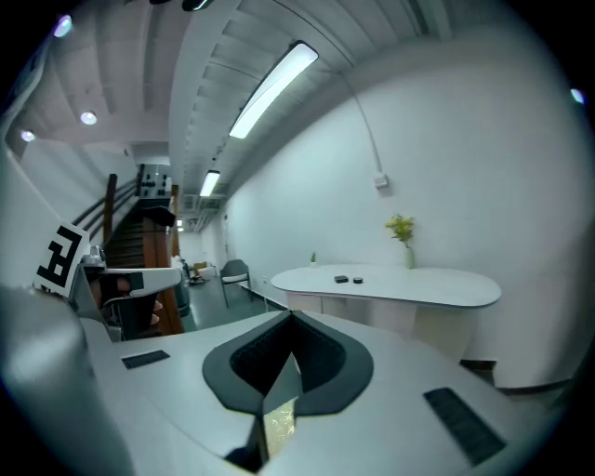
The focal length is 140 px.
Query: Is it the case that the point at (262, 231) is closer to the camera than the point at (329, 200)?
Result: No.
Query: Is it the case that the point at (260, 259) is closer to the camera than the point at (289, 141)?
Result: No.
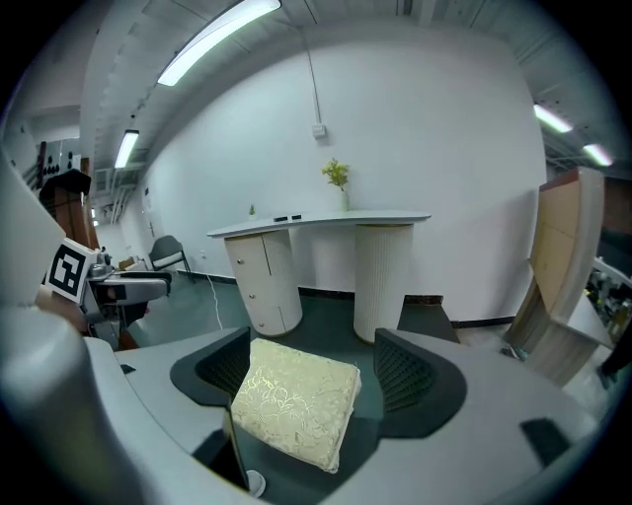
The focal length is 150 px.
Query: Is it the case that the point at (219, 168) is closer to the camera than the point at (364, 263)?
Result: No.
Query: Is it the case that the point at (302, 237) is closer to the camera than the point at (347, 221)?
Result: No.
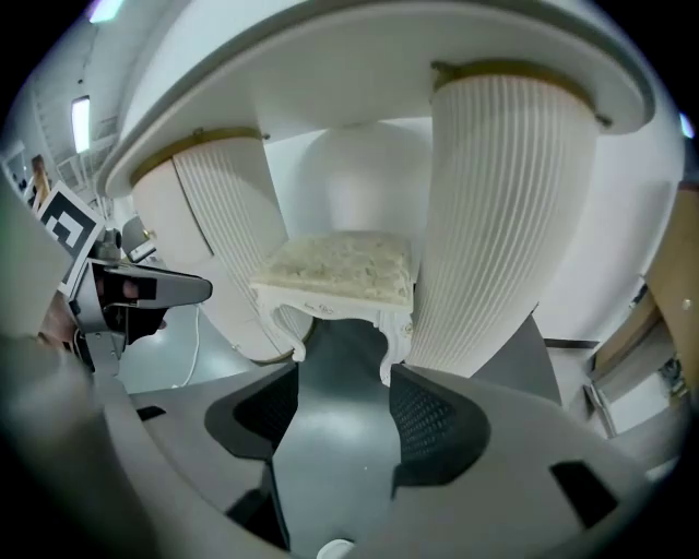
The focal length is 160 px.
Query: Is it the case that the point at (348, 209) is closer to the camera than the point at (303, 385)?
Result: No.
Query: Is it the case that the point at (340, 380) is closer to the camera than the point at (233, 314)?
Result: No.
